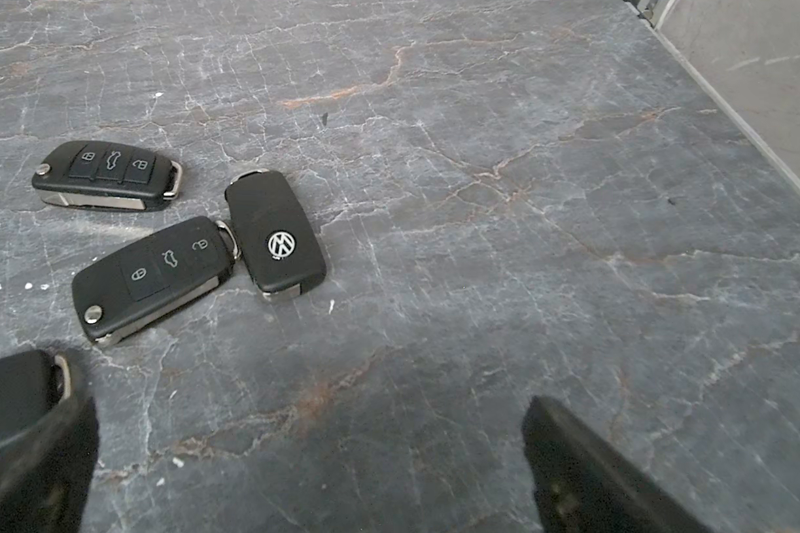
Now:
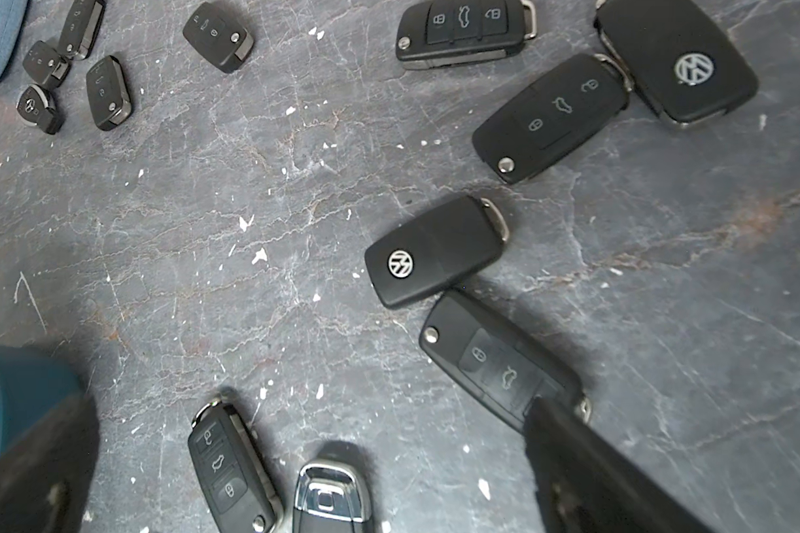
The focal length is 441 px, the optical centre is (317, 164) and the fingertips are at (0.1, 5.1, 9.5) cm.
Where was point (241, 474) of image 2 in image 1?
out of view
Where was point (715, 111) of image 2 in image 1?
[292, 286]
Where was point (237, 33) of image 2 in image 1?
out of view
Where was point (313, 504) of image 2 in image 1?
out of view
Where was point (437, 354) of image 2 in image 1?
out of view
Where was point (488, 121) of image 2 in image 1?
[95, 265]
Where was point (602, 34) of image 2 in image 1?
[228, 206]
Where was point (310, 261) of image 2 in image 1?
out of view
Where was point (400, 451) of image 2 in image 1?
out of view
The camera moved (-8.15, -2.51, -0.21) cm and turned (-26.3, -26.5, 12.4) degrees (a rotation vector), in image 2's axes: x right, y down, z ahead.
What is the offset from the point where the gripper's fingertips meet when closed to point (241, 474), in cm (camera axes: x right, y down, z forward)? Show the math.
Same point in image 1: out of view, so can't triangulate
Depth ≈ 22.5 cm
Right of the camera ≈ -3.9 cm
Down from the camera ≈ 14.8 cm
From the fingertips = (right, down, depth) - fingertips = (-3.9, 14.8, 22.5) - (0.1, 5.1, 9.5) = (-4.0, 9.7, 13.0) cm
If I closed now, would that point be between the fingertips? no
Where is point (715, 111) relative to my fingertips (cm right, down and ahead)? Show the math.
Same point in image 1: (292, 286)
Lens distortion: small
With the camera's turn undone = (292, 286) rotated by (26.3, 26.5, -12.4) degrees = (514, 57)
Disparity in x = 514 - 715 = -201 px
Pixels from centre = 514 - 317 = 197 px
Depth = (focal length * move right - pixels from centre * move ahead) / disparity = (441 * (-8.15) - 197 * (-0.21)) / (-201) = (-3594.15 - (-41.37)) / (-201) = -3552.78 / (-201) = 17.7 cm
Right of the camera ≈ 16.1 cm
Down from the camera ≈ -2.0 cm
From the fingertips = (right, down, depth) - fingertips = (16.1, -2.0, 17.7) - (0.1, 5.1, 9.5) = (16.0, -7.1, 8.2) cm
If I closed now, would that point be between the fingertips? no
